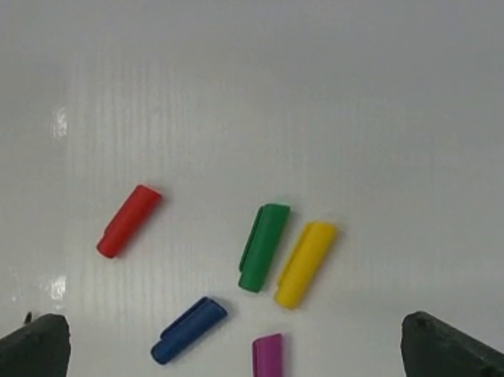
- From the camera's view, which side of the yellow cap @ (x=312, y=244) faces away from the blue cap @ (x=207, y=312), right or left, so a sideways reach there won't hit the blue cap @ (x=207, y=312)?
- right
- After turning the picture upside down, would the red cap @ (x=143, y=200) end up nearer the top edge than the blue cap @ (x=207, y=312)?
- no
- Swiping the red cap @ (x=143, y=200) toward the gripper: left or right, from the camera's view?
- right
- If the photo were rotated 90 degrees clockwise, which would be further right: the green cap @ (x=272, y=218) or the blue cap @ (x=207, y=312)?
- the green cap
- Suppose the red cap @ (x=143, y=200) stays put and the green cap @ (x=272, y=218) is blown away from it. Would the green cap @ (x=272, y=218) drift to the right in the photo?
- yes
